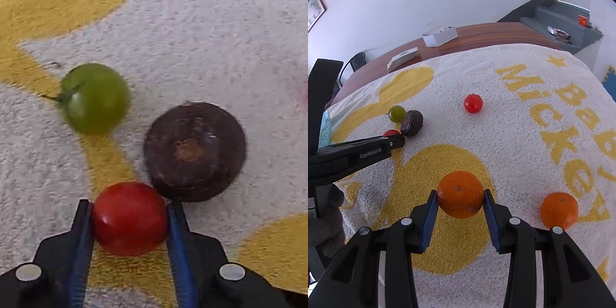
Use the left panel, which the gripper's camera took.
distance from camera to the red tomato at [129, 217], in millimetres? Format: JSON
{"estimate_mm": 107}
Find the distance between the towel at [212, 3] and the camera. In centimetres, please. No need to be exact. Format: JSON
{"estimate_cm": 18}
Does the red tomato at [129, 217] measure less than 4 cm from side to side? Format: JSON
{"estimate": true}
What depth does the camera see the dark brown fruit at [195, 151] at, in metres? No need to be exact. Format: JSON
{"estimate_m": 0.12}
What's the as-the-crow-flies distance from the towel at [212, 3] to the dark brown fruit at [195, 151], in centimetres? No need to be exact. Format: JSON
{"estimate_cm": 11}
